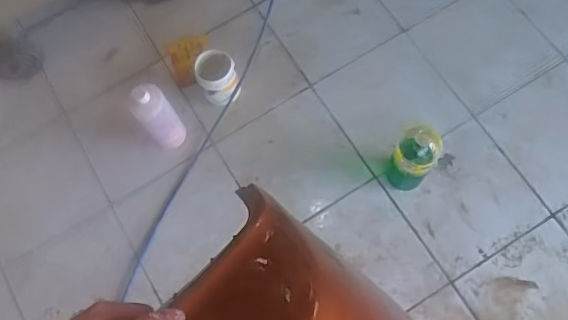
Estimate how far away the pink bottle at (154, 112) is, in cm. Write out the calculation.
Endpoints: (136, 86), (177, 147)
Real span ≈ 16.8 cm
Apparent span = √((177 - 136)² + (147 - 86)²) = 73 px
Focal length ≈ 510 px
Distance from the camera = focal length × real span / apparent span = 510 × 16.8 / 73 = 117.4 cm
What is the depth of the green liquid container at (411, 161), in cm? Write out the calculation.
Endpoints: (434, 129), (393, 186)
Real span ≈ 15.9 cm
Apparent span = √((434 - 393)² + (186 - 129)²) = 70 px
Distance from the camera = focal length × real span / apparent span = 510 × 15.9 / 70 = 115.8 cm
